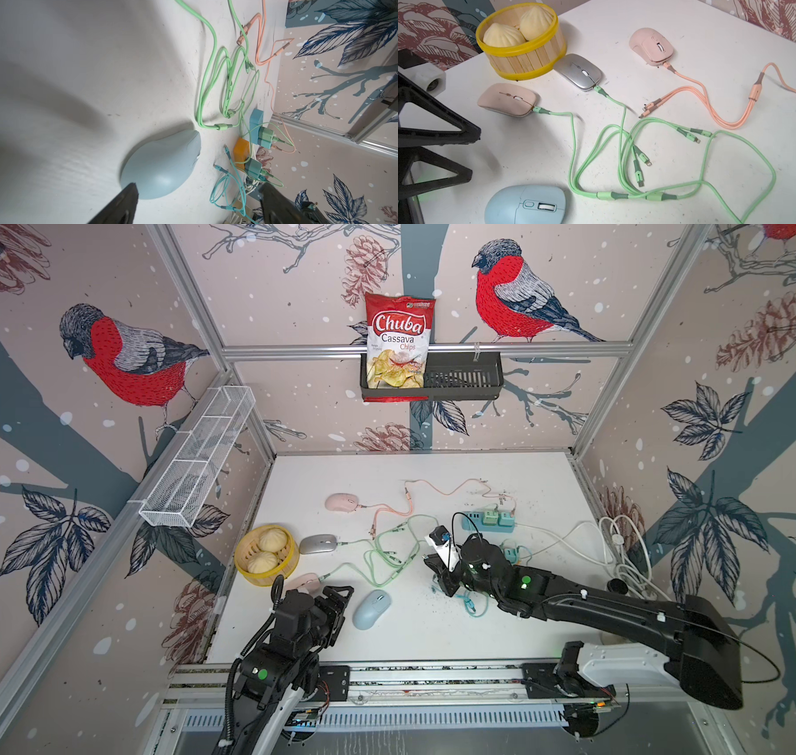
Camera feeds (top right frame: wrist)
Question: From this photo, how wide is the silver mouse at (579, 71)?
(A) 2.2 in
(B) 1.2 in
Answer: (A) 2.2 in

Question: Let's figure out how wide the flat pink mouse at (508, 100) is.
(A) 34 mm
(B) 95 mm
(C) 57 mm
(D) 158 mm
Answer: (C) 57 mm

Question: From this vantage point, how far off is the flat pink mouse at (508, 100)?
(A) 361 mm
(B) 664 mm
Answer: (A) 361 mm

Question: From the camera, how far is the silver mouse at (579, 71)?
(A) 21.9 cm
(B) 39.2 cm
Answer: (B) 39.2 cm

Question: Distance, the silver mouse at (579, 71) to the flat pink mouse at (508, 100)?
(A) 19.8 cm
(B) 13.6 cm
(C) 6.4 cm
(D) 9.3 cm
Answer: (B) 13.6 cm

